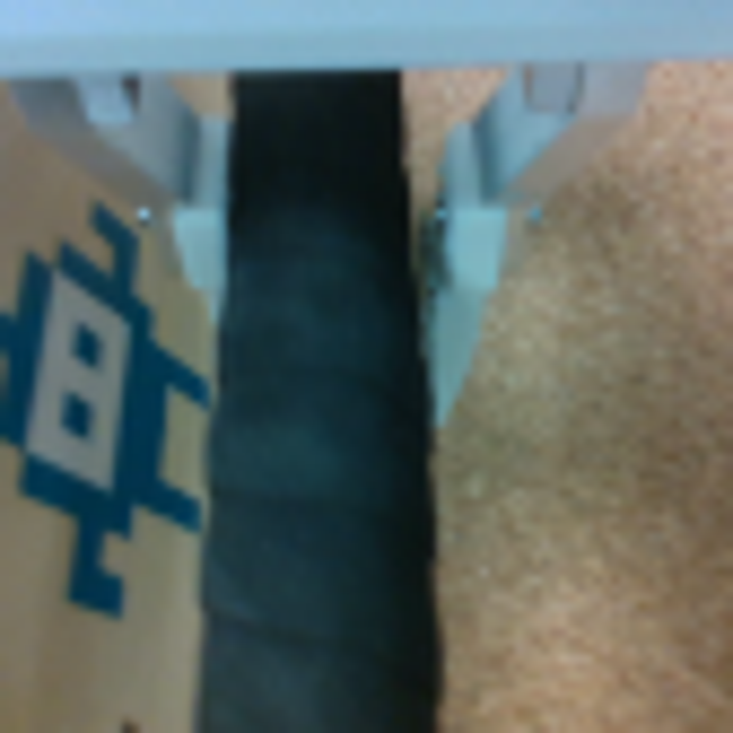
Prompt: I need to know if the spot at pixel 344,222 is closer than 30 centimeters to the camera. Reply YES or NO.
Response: YES

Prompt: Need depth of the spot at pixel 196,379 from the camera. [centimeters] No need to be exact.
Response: roughly 21 centimeters

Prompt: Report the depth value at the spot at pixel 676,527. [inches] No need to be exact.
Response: roughly 10 inches

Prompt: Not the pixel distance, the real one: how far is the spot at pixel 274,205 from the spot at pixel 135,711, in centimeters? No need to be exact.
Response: roughly 10 centimeters

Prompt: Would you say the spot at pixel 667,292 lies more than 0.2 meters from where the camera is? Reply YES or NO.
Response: YES

